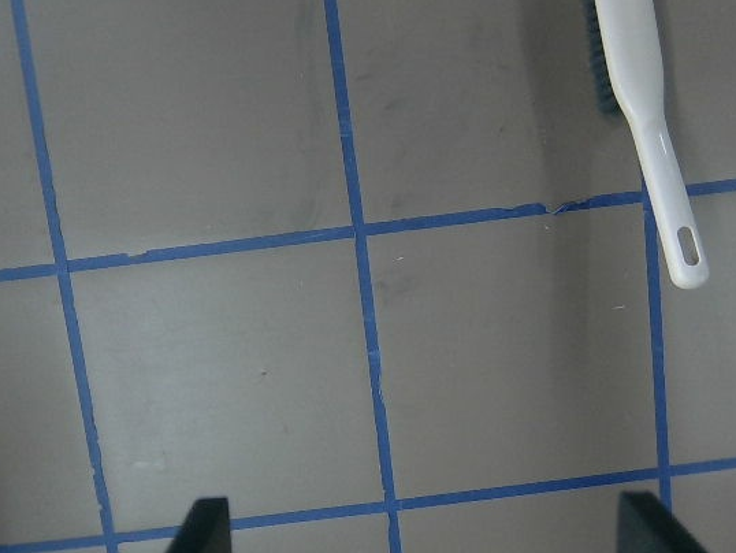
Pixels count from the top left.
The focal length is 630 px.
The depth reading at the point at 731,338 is 20.8 in.
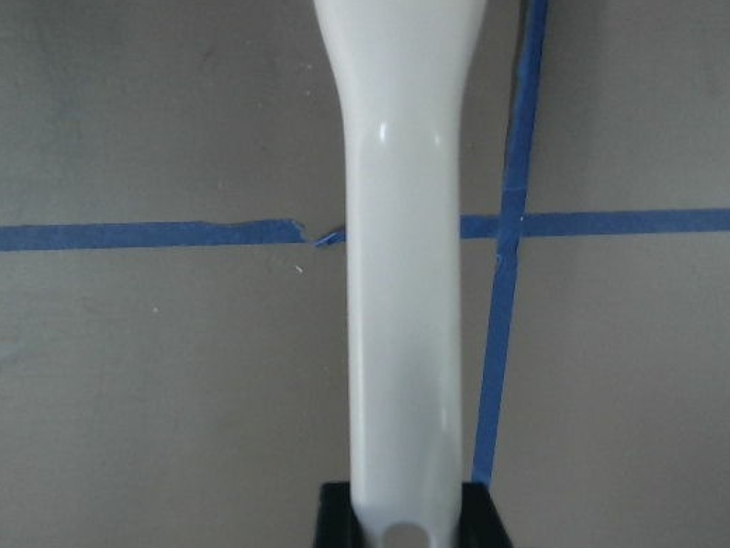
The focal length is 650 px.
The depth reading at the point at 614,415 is 11.5 in.
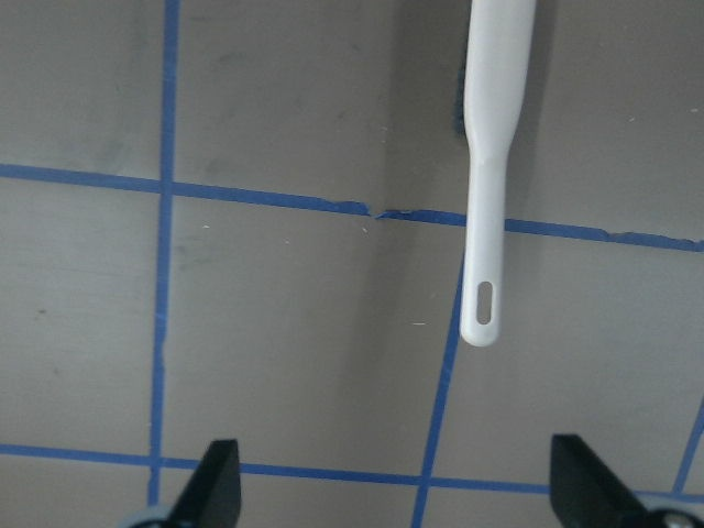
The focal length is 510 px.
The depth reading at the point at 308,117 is 14.7 in.
